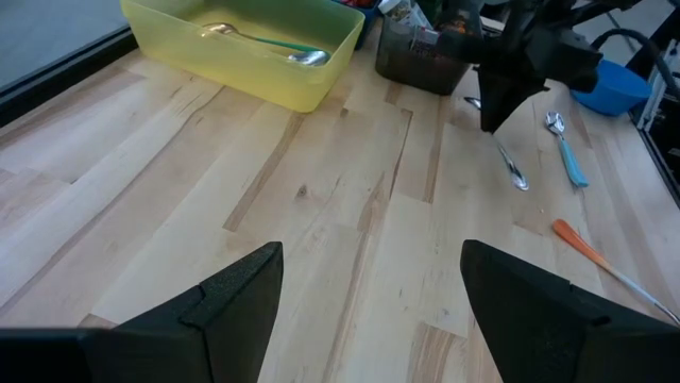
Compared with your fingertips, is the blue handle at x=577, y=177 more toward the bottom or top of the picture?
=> Top
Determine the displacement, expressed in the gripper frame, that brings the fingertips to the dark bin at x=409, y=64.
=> 8.1 cm to the right; 6.3 cm up; 41.7 cm forward
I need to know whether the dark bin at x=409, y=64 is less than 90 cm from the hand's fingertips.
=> Yes
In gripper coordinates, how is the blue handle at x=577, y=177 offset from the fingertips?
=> 27.9 cm to the right; 6.8 cm down; 30.9 cm forward
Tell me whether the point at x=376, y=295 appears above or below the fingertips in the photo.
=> Below
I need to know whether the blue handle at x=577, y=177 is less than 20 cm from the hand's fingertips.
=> No
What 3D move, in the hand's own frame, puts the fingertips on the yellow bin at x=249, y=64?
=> 11.6 cm to the left; 6.1 cm up; 31.3 cm forward
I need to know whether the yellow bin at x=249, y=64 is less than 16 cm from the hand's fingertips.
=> No
